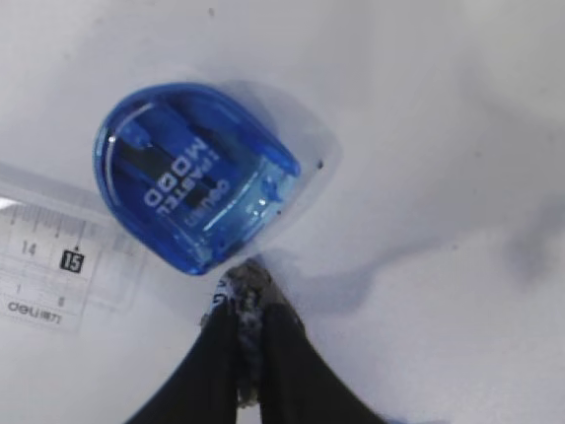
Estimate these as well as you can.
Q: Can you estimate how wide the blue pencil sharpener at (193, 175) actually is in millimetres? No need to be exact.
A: 40
